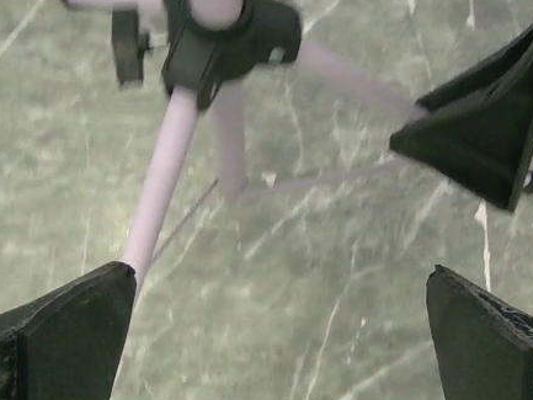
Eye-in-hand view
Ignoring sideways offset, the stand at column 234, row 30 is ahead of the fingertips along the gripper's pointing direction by 9.9 cm.
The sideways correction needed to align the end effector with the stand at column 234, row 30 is 2.0 cm left.
